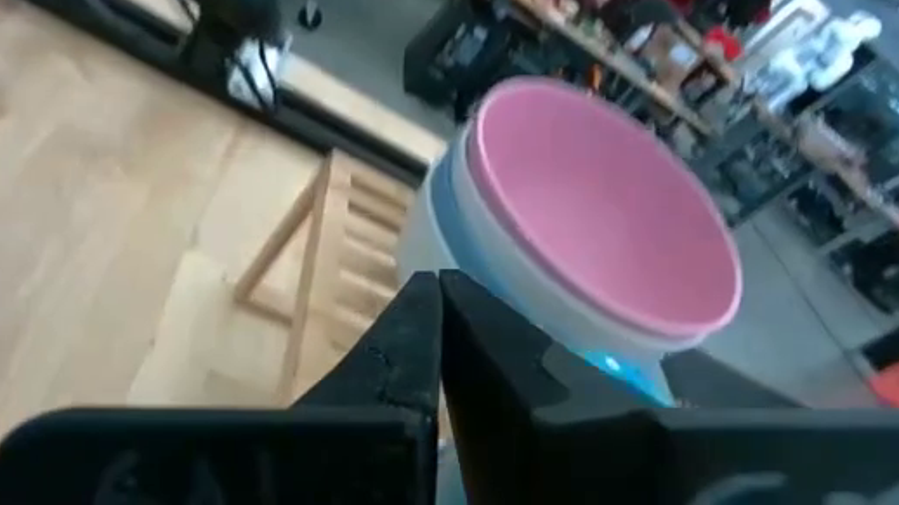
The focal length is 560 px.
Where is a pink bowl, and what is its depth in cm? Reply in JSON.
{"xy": [603, 229], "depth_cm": 32.1}
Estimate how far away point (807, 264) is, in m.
4.922
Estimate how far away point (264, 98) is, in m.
0.642
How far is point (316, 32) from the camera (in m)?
2.743
